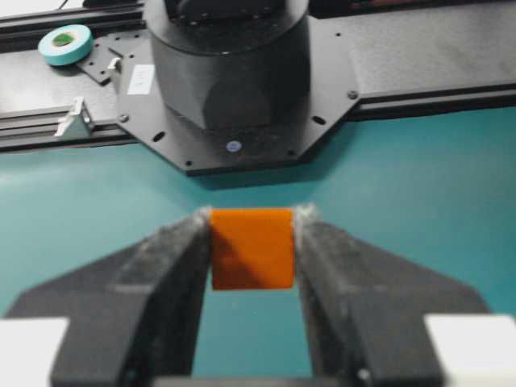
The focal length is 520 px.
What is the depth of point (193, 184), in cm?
42.5
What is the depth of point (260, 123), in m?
0.426
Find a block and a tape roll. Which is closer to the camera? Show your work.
Block: at (251, 247), depth ≈ 15.6 cm
Tape roll: at (65, 42), depth ≈ 54.5 cm
Depths: 15.6 < 54.5
Closer to the camera: block
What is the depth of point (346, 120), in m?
0.456
